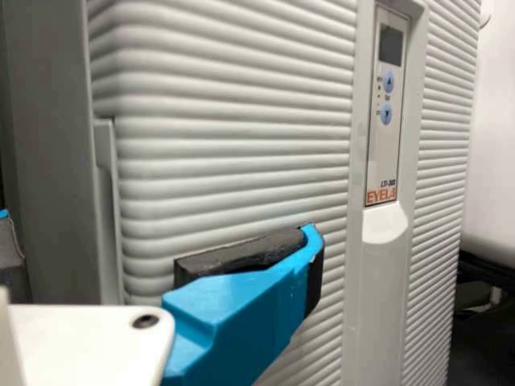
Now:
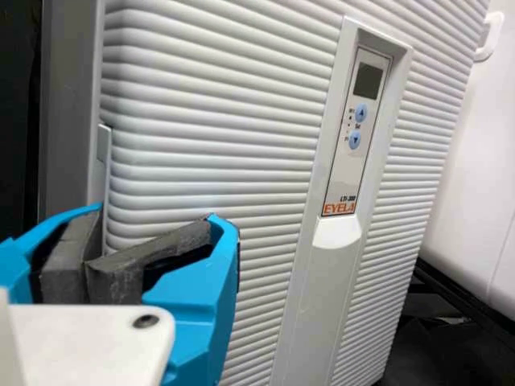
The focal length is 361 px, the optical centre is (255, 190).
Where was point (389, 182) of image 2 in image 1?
[425, 161]
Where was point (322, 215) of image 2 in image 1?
[365, 205]
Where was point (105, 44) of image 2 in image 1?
[91, 16]
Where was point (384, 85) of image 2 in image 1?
[406, 49]
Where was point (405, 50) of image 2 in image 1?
[422, 9]
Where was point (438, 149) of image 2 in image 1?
[463, 121]
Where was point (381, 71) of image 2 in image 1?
[401, 33]
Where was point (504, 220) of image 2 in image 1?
out of view
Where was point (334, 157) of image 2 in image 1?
[369, 135]
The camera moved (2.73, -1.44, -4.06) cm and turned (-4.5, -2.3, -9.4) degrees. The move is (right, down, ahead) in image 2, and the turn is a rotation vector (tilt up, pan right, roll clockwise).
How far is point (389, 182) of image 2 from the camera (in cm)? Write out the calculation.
Same point in image 1: (425, 161)
Lens distortion: small
Corrected for the turn = (425, 161) rotated by (4.5, 2.3, 9.4) degrees = (449, 162)
Parallax in x = 449 - 389 = 60 px
Pixels from centre = 449 - 255 = 194 px
Depth = (focal length * move right - pixels from centre * move ahead) / parallax = (361 * 2.73 - 194 * (-4.06)) / 60 = (985.53 - (-787.64)) / 60 = 1773.17 / 60 = 29.6 cm
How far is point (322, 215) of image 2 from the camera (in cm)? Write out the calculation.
Same point in image 1: (365, 205)
Lens distortion: small
Corrected for the turn = (365, 205) rotated by (4.5, 2.3, 9.4) degrees = (379, 196)
Parallax in x = 379 - 322 = 57 px
Pixels from centre = 379 - 255 = 124 px
Depth = (focal length * move right - pixels from centre * move ahead) / parallax = (361 * 2.73 - 124 * (-4.06)) / 57 = (985.53 - (-503.44)) / 57 = 1488.97 / 57 = 26.1 cm
